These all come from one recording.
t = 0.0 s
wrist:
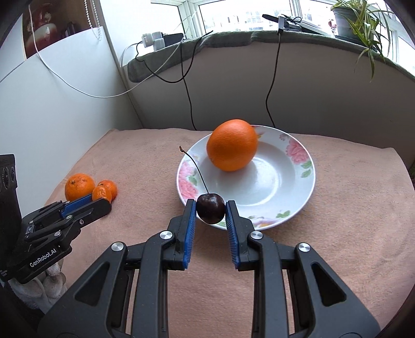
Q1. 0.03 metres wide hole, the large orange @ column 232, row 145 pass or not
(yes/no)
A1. no

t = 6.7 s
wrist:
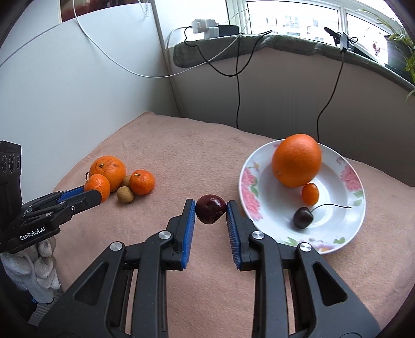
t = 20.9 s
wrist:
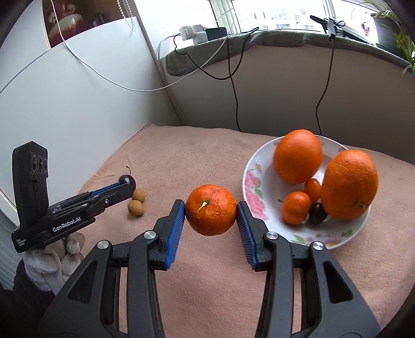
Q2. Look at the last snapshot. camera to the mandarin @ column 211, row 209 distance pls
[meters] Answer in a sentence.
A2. Its depth is about 0.102 metres.

